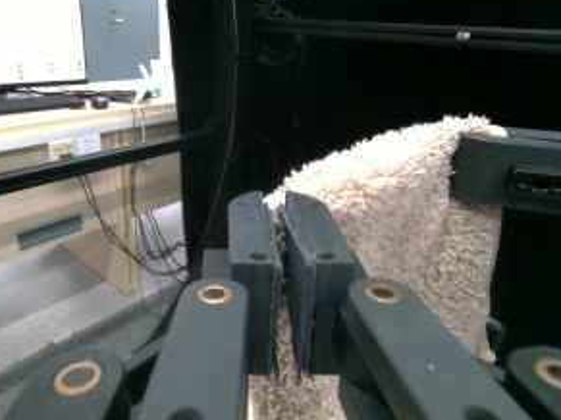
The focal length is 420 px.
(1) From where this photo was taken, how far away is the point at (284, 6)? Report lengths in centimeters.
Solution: 119.3 centimeters.
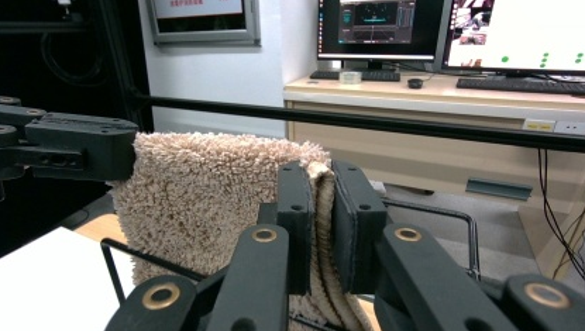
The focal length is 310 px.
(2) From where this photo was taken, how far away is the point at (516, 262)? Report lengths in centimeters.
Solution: 136.8 centimeters.
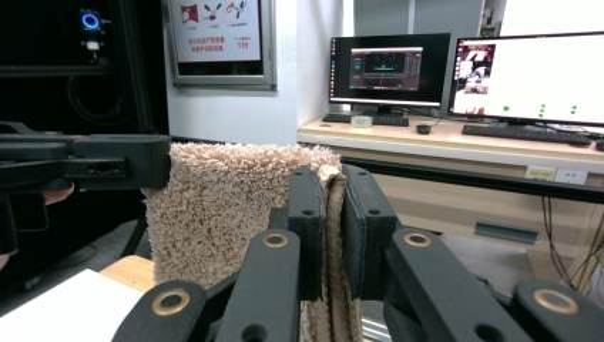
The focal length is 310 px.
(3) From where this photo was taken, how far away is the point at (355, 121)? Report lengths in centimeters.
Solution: 148.6 centimeters.
